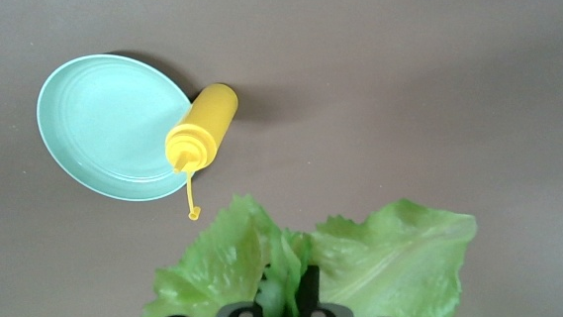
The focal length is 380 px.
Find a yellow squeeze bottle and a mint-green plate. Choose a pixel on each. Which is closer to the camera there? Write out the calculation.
Yellow squeeze bottle: at (203, 138), depth ≈ 35.0 cm
Mint-green plate: at (100, 122), depth ≈ 48.5 cm
Compare the depths: 35.0 < 48.5
Closer: yellow squeeze bottle
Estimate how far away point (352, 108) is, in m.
0.487
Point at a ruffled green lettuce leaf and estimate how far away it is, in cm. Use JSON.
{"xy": [396, 257], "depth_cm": 15.5}
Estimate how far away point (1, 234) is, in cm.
57.4
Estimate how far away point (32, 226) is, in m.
0.568
